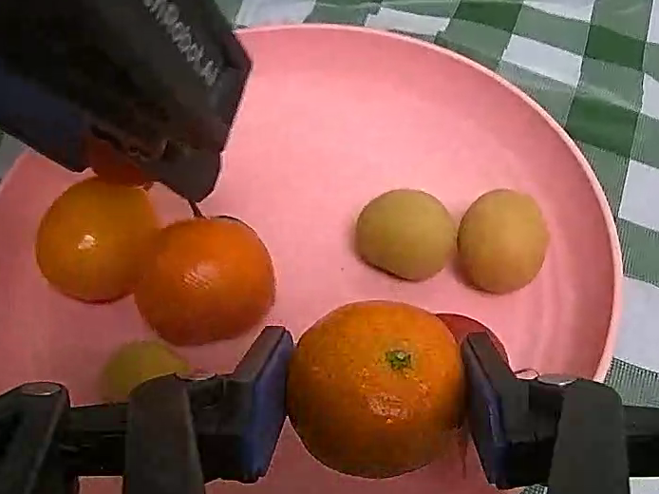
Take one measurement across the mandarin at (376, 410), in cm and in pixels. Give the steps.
Physical size ≈ 3.3 cm
Opposite edges: (376, 301), (376, 479)
Size in pixels = 479 − 301 = 178 px
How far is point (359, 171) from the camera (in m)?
0.25
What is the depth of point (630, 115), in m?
0.28
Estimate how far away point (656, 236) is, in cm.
24.3
